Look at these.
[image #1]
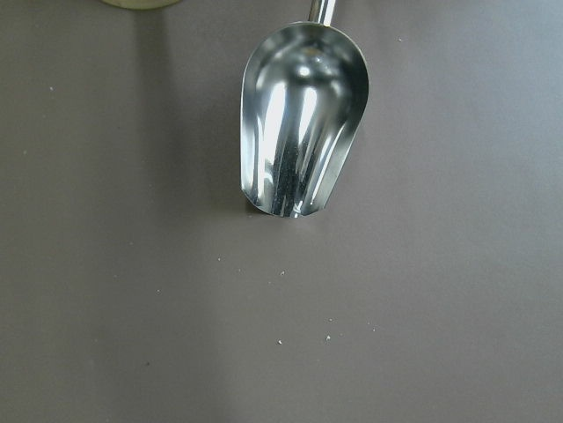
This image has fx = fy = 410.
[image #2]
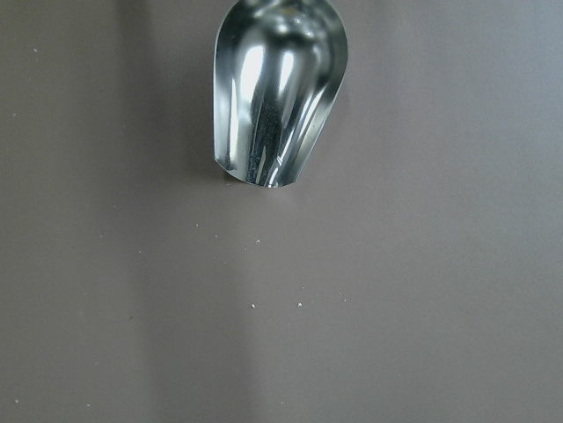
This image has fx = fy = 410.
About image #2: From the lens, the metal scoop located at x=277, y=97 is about 0.311 meters away.
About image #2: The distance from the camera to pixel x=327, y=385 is 0.347 meters.
